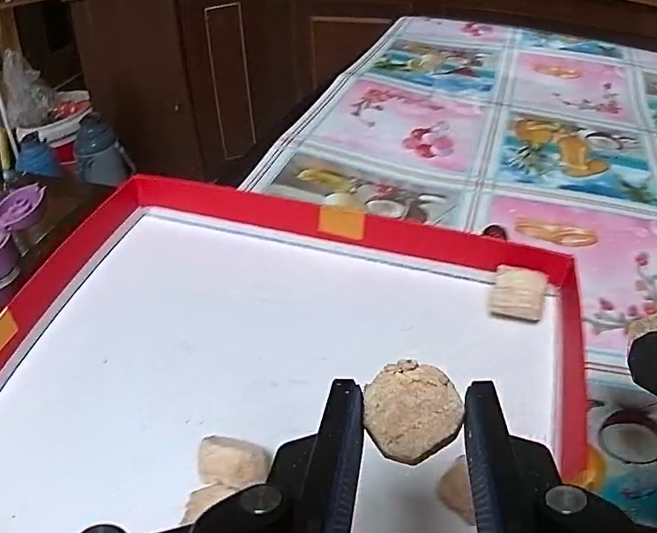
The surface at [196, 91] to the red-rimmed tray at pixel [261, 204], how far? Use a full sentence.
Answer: From the surface at [196, 91] to the red-rimmed tray at pixel [261, 204] it is 1.312 meters.
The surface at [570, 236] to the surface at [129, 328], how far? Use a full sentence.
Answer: From the surface at [570, 236] to the surface at [129, 328] it is 0.265 meters.
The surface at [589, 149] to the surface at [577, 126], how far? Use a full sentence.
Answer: From the surface at [589, 149] to the surface at [577, 126] it is 0.042 meters.
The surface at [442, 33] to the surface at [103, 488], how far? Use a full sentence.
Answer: From the surface at [442, 33] to the surface at [103, 488] it is 0.606 meters.
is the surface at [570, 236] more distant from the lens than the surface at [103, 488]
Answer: Yep.
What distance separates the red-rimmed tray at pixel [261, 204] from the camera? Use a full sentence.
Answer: Along the camera's viewing axis, the red-rimmed tray at pixel [261, 204] is 0.305 meters out.
